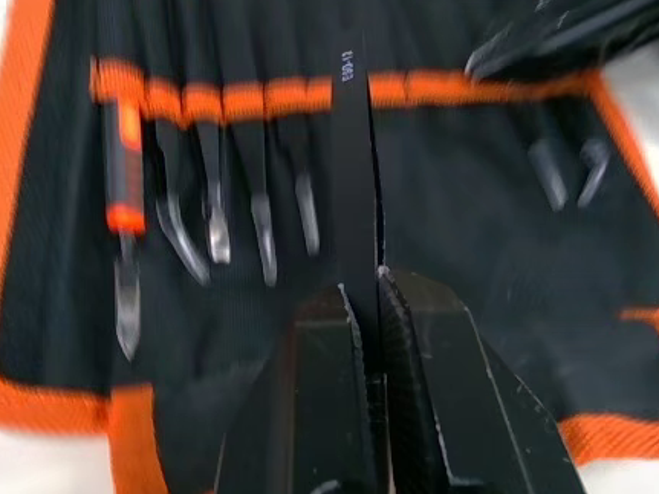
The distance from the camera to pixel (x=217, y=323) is 0.158 m.
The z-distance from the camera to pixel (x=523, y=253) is 0.181 m.
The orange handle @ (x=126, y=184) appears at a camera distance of 0.161 m.
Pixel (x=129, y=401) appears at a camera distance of 0.145 m.
